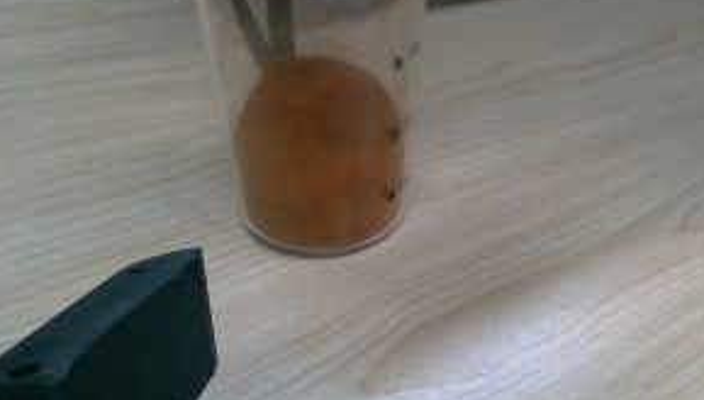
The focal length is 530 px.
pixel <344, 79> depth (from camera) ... 108 millimetres
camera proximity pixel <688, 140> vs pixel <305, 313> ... Pixel <305, 313>
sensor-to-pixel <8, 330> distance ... 119 millimetres
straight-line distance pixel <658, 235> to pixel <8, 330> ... 163 millimetres
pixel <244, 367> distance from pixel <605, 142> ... 141 millimetres
